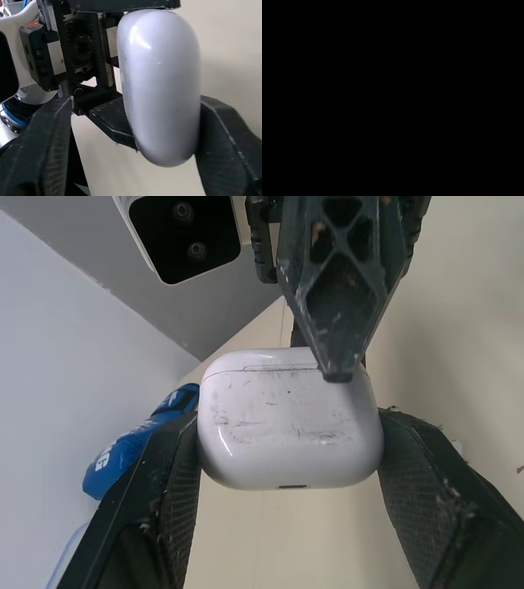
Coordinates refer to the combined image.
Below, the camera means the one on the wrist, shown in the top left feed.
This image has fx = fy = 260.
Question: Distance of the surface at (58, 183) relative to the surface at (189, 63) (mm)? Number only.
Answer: 49

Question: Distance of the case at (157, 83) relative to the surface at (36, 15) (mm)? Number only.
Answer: 116

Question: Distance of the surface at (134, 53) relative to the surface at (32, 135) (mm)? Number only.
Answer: 36

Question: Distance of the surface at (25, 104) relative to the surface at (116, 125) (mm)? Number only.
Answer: 211

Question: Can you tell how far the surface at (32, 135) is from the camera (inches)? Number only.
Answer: 2.7

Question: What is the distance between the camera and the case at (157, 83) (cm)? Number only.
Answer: 7.0

